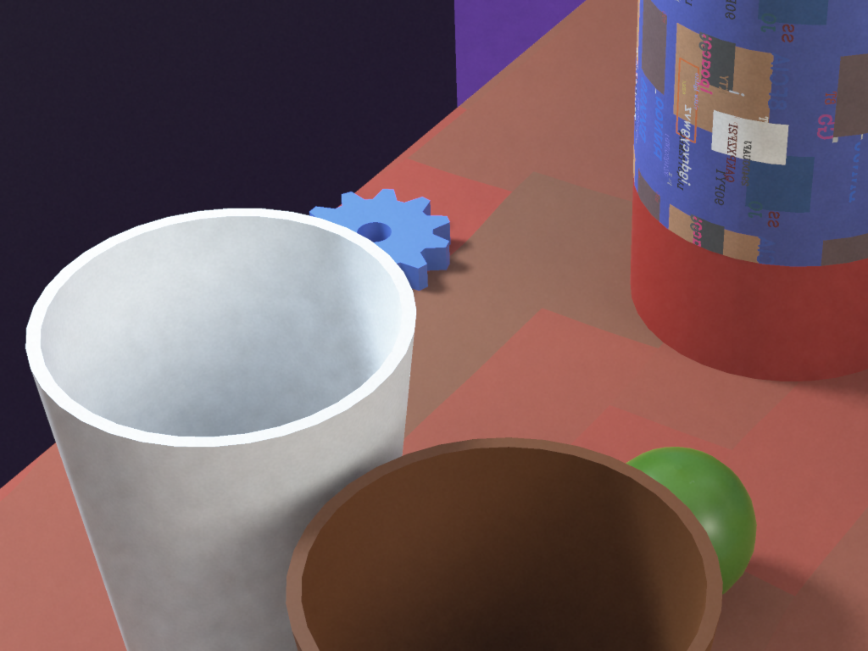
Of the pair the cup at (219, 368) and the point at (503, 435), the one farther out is the point at (503, 435).
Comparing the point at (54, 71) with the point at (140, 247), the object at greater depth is the point at (54, 71).
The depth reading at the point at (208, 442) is 44 cm.
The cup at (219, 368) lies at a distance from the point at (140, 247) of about 4 cm.
